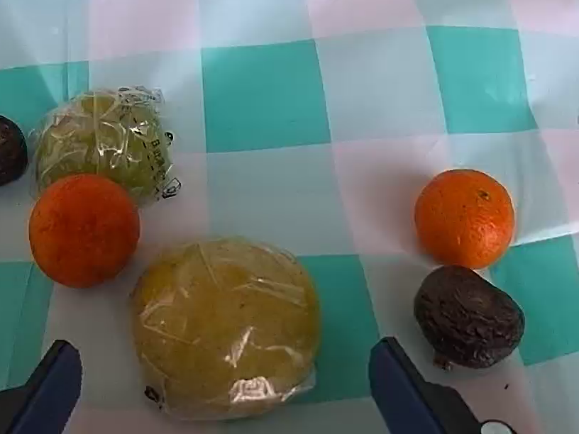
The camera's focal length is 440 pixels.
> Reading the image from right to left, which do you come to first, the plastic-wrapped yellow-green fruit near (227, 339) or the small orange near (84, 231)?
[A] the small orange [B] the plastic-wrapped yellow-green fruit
B
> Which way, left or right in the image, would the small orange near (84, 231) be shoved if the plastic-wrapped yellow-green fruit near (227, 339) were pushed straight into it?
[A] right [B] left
B
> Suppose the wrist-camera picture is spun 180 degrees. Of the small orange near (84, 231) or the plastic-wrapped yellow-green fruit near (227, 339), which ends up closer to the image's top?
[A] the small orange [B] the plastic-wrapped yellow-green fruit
B
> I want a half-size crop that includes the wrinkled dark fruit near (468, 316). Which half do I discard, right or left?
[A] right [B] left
B
